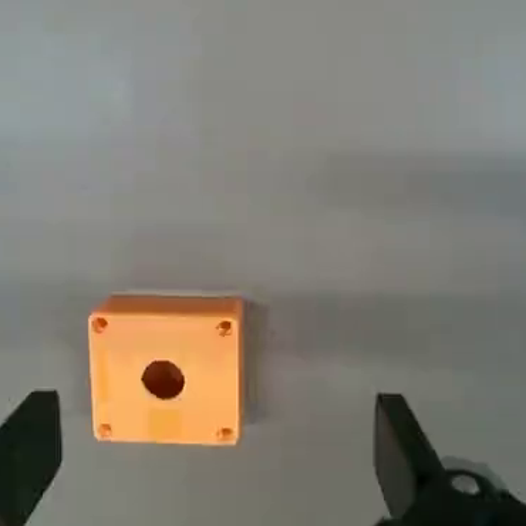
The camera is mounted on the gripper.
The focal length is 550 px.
side shift to align with the small orange plastic button box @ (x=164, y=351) ... Left: 0.036 meters.
fingertip plane to the small orange plastic button box ... 0.116 meters.
